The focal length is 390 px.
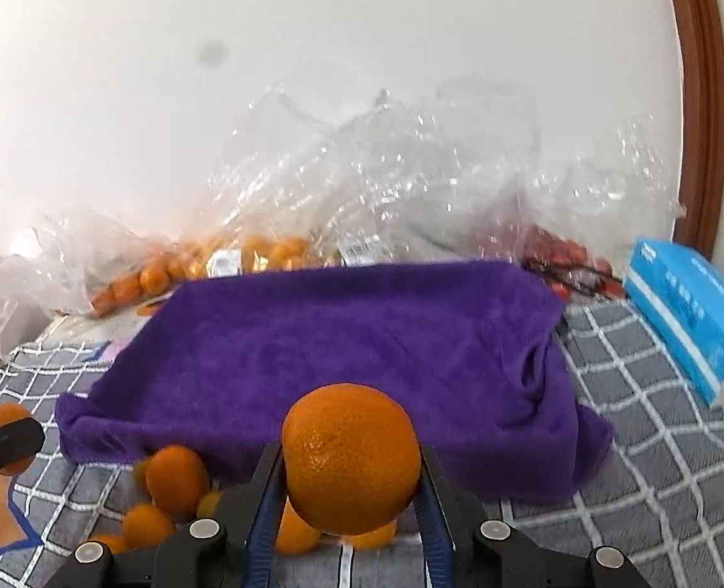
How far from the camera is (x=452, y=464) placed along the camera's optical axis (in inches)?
6.94

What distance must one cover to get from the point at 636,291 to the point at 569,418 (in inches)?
7.55

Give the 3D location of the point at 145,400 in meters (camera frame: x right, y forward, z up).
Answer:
(-0.173, 0.270, -0.080)

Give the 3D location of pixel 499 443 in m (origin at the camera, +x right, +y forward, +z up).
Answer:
(0.068, 0.173, -0.071)

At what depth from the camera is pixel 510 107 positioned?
10.33 inches

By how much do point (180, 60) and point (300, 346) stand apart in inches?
16.28

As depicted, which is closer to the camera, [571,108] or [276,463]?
[276,463]

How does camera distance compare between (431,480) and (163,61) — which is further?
(163,61)

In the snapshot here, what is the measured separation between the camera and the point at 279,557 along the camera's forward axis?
16.3cm

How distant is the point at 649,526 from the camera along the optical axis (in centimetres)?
13.4

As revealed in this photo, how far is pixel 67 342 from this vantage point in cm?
38.4

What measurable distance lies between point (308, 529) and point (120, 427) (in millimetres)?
142

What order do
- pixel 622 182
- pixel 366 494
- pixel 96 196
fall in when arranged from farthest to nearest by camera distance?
pixel 96 196 → pixel 622 182 → pixel 366 494

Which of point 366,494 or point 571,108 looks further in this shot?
point 571,108

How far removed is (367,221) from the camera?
1.244 feet

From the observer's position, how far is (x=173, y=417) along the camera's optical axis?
0.834ft

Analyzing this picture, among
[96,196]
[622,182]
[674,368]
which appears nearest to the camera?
[674,368]

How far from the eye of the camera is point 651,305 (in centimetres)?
27.1

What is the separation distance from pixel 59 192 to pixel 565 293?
0.726 m

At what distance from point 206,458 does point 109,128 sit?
1.672ft

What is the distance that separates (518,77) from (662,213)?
0.773 ft

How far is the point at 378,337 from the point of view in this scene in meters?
0.308

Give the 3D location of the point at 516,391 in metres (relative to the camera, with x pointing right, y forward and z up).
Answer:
(0.095, 0.223, -0.057)
